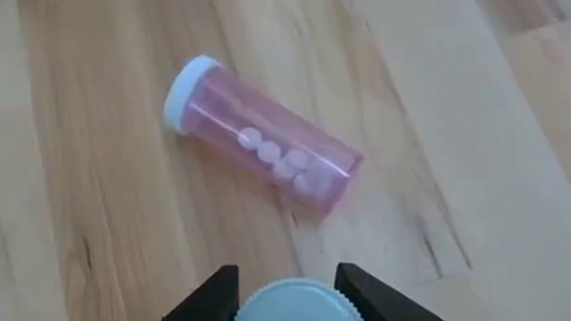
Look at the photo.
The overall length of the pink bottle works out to 64mm.
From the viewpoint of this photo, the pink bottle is 141mm away.
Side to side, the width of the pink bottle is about 24mm.
